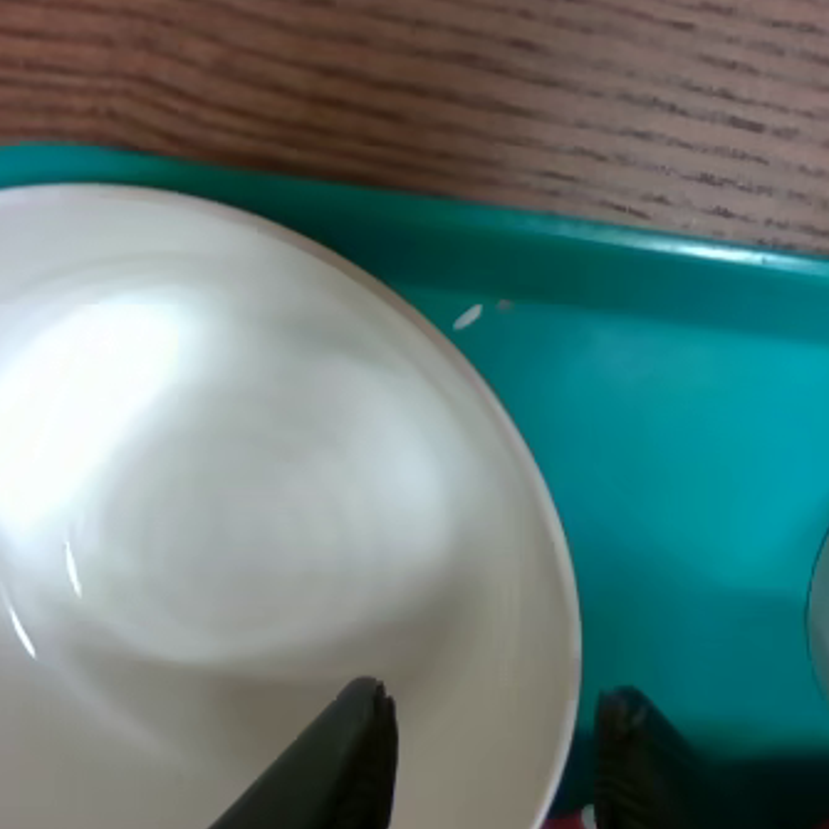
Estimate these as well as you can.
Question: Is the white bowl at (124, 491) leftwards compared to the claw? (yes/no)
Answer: Yes

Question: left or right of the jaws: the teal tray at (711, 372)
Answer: Hmm, right.

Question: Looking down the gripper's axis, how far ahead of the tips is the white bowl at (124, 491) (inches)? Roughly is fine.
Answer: About 2in, forward only.

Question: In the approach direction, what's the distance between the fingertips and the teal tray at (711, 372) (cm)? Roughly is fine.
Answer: 6cm forward.

